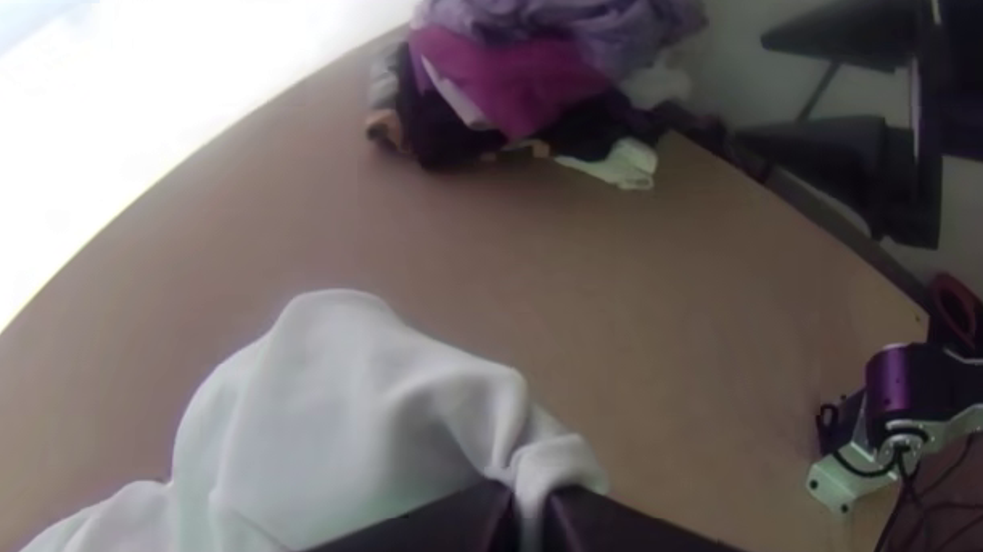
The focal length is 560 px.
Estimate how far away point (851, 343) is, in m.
0.496
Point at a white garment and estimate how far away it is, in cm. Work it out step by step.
Pixel: (629, 164)
Opposite edges: (562, 164), (657, 164)
Size in the image = 657 - 562 = 95 px
Actual size: about 9.5 cm
Depth = focal length * actual size / size in the image = 560 * 9.5 / 95 = 56.0 cm
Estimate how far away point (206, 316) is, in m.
0.394
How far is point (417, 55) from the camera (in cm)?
48.2
